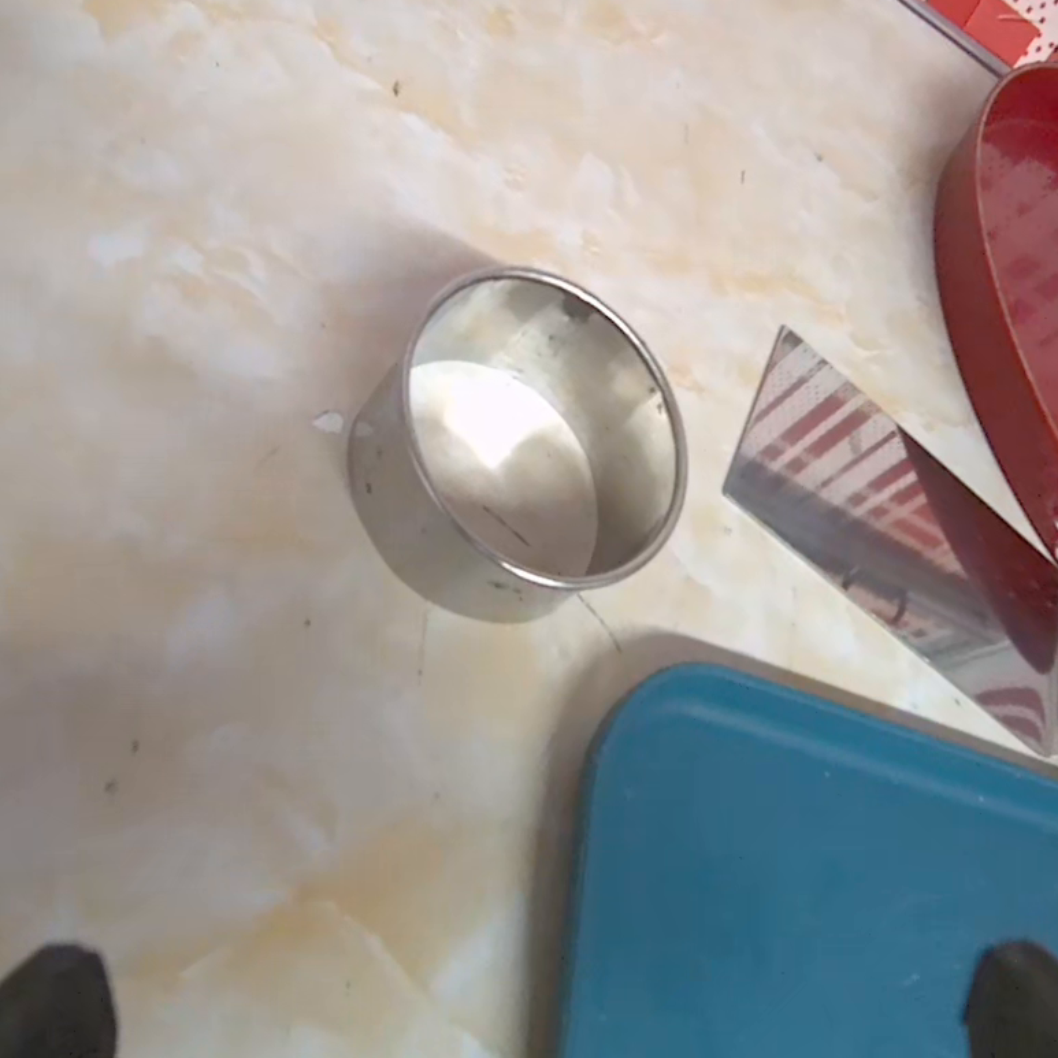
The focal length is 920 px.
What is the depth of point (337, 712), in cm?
18.9
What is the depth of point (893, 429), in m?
0.31
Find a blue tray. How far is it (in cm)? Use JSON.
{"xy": [810, 856], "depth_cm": 22.7}
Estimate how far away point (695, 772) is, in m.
0.22
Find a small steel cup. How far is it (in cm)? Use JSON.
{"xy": [519, 440], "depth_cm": 23.7}
